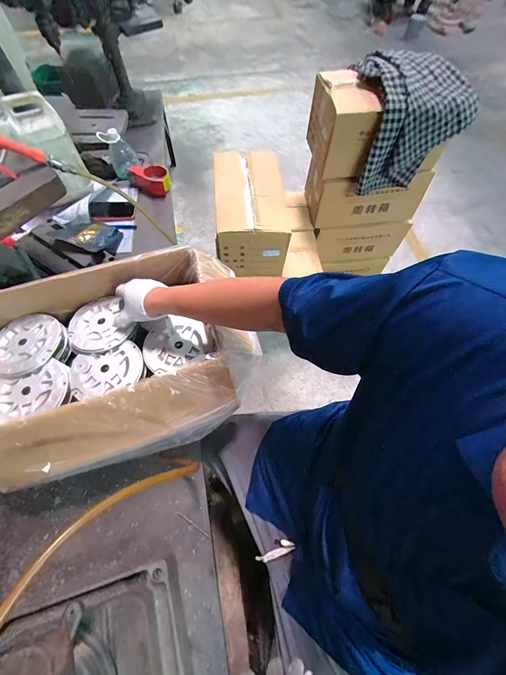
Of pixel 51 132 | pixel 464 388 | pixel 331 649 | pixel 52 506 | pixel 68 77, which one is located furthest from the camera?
pixel 68 77

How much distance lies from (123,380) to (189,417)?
147mm

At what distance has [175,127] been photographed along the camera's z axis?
6.989 feet

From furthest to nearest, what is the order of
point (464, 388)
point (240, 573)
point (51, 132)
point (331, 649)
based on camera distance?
point (240, 573)
point (51, 132)
point (331, 649)
point (464, 388)

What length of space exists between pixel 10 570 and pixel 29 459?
9.90 inches

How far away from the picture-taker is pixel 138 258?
57.3cm

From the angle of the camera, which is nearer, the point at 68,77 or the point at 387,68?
the point at 387,68

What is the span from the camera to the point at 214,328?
51.4 centimetres

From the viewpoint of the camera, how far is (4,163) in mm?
559

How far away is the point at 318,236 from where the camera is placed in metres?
1.261

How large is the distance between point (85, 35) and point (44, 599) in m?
1.988

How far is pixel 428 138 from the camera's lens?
0.855 m

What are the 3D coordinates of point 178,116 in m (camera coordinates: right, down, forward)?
(-0.554, -1.638, 2.113)

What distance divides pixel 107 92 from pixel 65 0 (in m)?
0.321

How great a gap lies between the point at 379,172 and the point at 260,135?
5.408 ft

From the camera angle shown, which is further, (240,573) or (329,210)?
(329,210)

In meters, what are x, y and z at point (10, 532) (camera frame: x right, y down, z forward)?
(-0.465, 0.374, 0.545)

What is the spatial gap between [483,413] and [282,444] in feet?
1.301

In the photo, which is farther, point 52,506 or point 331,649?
point 52,506

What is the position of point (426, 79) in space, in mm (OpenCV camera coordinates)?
(495, -734, 809)

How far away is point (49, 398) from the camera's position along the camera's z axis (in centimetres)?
51.6

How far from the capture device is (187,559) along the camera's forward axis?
0.538 metres

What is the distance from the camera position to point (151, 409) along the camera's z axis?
484 millimetres
